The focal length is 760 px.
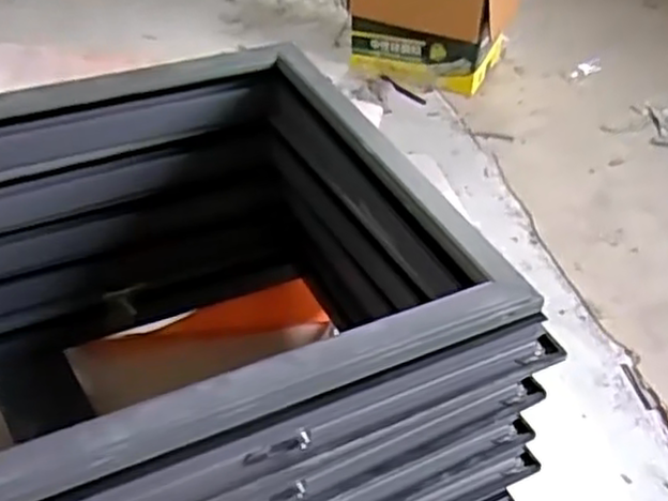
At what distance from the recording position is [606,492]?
1.01 metres

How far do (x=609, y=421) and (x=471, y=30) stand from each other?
973 millimetres

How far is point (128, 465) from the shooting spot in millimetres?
530

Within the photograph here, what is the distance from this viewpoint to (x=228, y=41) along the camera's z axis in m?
1.98

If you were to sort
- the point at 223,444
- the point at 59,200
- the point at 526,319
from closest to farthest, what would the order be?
the point at 223,444 < the point at 526,319 < the point at 59,200

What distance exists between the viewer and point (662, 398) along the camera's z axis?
1126mm

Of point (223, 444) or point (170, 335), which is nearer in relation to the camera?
point (223, 444)

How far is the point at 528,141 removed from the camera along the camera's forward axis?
1673 mm

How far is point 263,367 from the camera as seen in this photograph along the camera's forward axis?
0.58m

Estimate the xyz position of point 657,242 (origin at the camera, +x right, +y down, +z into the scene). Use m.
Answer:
(0.627, -0.017, 1.437)

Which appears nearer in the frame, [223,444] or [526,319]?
[223,444]

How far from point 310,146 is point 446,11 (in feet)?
2.99

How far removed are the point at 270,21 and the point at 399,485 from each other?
5.247ft

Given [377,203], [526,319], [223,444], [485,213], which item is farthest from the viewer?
[485,213]

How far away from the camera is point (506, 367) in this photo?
0.67m

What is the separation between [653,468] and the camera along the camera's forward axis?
103.0 cm

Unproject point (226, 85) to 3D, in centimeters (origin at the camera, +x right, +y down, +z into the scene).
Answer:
(-13.2, -20.4, 99.5)

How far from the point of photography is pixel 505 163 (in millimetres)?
1614

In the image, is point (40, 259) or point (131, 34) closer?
point (40, 259)

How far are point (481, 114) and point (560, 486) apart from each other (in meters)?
0.98

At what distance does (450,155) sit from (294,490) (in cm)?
112.3

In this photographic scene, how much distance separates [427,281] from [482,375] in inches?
5.29

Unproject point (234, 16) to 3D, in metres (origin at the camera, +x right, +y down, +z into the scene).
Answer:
(-0.256, -0.612, 2.126)
